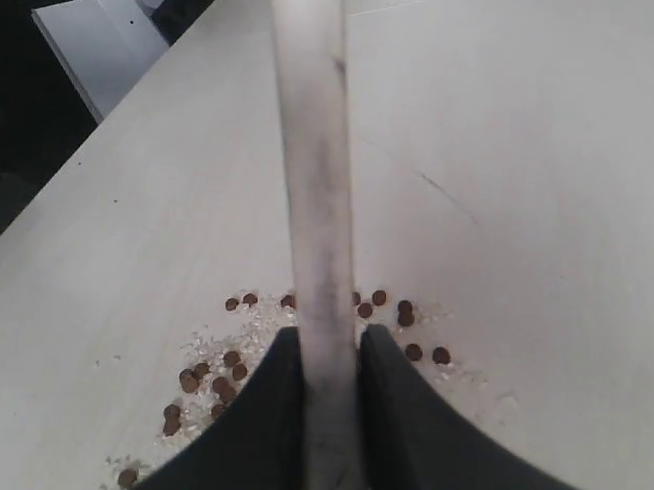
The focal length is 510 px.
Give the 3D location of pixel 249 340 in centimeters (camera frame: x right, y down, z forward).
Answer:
(-4.0, 4.9, 26.9)

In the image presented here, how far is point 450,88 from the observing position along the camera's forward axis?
40.9 centimetres

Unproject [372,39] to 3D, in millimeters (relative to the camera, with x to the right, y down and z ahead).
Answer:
(48, -214, 527)

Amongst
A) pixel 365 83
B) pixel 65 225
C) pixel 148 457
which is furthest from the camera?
pixel 365 83

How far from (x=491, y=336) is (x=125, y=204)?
0.973ft

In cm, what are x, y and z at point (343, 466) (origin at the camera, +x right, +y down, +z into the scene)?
(0.3, 4.1, 9.9)

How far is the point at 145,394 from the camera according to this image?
0.262 meters

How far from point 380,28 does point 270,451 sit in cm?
54.0

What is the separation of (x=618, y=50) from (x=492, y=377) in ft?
0.993

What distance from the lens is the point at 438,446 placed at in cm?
7.2

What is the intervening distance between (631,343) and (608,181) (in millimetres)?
108

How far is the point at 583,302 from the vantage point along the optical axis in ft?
0.776

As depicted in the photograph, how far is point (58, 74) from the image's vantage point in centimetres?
124.2

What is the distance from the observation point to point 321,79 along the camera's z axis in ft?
0.250

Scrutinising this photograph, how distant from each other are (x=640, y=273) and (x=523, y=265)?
0.165 ft

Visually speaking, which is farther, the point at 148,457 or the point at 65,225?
the point at 65,225

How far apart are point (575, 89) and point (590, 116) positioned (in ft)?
0.127

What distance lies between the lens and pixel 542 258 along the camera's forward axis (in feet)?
0.854

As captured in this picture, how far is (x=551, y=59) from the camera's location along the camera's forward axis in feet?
1.318

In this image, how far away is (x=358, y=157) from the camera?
0.369 m

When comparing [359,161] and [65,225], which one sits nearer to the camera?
[359,161]

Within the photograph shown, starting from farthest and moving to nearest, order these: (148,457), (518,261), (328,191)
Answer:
(518,261), (148,457), (328,191)

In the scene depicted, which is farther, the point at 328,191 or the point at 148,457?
the point at 148,457
